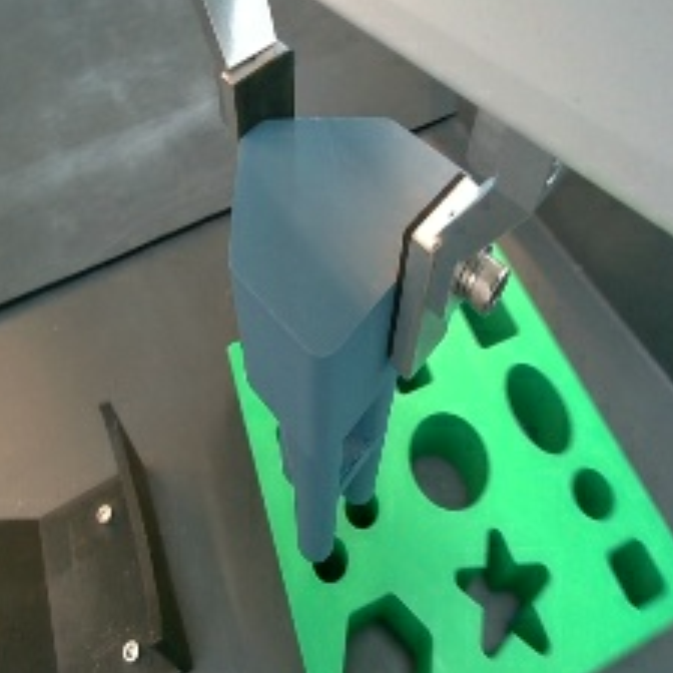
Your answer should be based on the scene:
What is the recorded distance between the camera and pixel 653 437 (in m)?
0.380

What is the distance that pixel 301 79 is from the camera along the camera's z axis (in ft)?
1.598

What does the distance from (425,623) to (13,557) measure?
0.267 metres

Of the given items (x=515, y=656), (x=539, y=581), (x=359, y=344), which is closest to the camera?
(x=359, y=344)

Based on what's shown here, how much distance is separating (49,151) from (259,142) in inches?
14.53

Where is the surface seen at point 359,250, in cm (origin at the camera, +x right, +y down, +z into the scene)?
(0.6, -1.7, 12.2)

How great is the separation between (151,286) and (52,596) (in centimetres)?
21.1

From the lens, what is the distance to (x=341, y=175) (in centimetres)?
13.6

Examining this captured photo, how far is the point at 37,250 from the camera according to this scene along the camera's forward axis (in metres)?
0.413

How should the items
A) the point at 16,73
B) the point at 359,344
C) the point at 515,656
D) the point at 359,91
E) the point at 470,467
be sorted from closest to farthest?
the point at 359,344
the point at 515,656
the point at 470,467
the point at 16,73
the point at 359,91

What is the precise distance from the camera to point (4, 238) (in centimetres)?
40.4

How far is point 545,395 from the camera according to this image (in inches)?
13.74

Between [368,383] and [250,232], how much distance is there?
1.83 inches

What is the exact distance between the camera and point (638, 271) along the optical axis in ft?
1.349

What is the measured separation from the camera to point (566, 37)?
64mm

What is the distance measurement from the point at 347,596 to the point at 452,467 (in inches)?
4.94

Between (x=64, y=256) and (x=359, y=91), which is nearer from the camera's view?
(x=64, y=256)

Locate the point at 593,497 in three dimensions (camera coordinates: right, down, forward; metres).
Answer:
(0.174, 0.082, 0.322)

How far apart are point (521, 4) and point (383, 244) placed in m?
0.061

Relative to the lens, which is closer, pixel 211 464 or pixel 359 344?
pixel 359 344

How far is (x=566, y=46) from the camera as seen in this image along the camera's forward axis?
2.53 inches

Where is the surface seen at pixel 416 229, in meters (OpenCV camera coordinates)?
(0.019, -0.019, 0.115)

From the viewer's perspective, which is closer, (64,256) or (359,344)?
(359,344)
